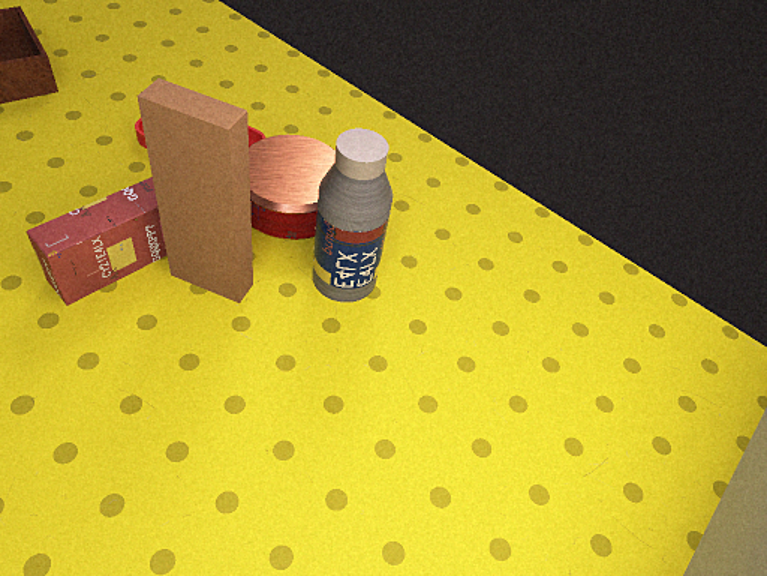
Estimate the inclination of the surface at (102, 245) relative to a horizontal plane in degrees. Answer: about 90 degrees
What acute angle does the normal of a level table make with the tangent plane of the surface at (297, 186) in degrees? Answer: about 90 degrees
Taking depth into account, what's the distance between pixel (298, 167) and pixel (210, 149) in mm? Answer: about 140 millimeters
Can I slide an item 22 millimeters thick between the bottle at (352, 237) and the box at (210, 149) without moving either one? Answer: yes
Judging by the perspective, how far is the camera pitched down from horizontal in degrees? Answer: about 50 degrees
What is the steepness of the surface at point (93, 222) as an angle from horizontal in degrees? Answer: about 0 degrees
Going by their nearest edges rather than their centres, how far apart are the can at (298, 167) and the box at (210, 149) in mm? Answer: about 43 millimeters
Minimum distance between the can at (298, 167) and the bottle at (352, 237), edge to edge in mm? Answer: about 17 millimeters
